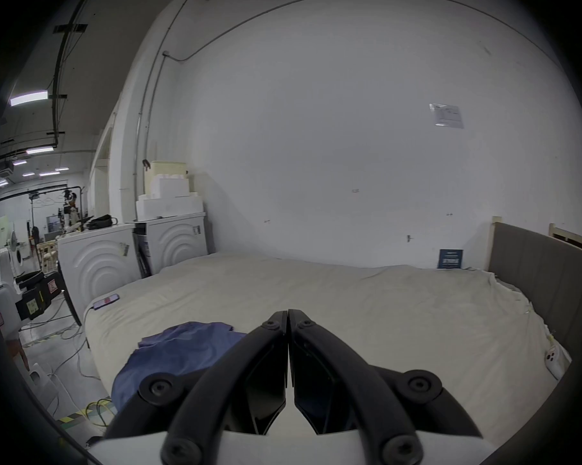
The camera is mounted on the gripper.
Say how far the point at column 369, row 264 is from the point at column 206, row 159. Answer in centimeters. roughly 165.3 cm
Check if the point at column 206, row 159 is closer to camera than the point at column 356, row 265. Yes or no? no
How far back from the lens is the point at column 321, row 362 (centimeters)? roughly 6.2 cm
